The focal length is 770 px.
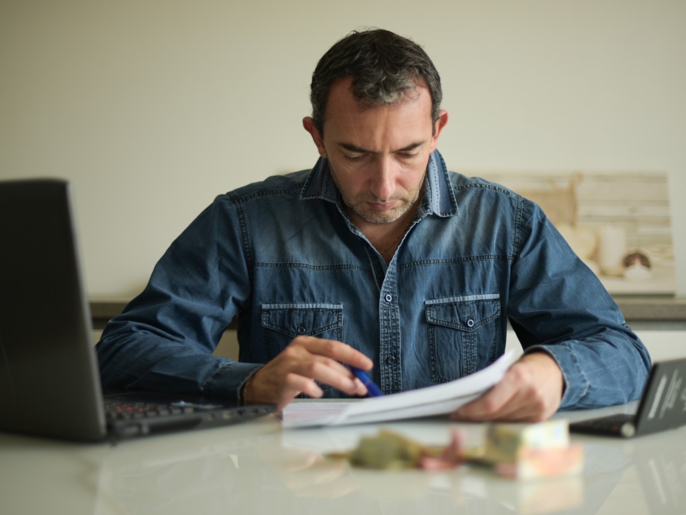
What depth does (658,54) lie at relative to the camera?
9.72 feet

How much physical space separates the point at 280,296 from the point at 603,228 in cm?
164

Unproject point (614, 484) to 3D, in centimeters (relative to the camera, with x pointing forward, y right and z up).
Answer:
(75, 27, -22)

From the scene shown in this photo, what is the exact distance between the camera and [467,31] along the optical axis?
117 inches

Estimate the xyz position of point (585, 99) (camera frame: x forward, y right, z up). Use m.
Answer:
(2.96, 0.94, 0.61)

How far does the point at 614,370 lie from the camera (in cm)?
122

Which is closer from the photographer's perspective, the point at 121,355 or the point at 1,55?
the point at 121,355

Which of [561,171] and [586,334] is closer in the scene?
[586,334]

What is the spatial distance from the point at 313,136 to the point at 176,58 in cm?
150

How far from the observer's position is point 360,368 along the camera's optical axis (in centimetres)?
104

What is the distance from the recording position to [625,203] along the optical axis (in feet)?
9.45

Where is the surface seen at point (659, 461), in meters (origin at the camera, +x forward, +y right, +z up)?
(0.84, 0.35, -0.22)

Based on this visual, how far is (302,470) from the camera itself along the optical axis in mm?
805

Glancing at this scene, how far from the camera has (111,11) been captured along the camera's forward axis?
2.95m

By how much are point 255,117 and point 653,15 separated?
62.6 inches

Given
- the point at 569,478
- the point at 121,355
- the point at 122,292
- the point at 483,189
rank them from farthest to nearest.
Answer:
the point at 122,292 > the point at 483,189 > the point at 121,355 > the point at 569,478

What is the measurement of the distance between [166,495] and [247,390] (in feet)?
1.43

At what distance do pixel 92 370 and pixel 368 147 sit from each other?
2.59ft

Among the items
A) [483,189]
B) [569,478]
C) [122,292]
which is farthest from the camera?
[122,292]

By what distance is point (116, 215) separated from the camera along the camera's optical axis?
2936 mm

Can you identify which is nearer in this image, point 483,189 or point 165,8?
point 483,189

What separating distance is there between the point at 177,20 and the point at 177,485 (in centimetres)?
251

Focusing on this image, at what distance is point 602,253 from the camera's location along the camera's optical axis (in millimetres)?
2814
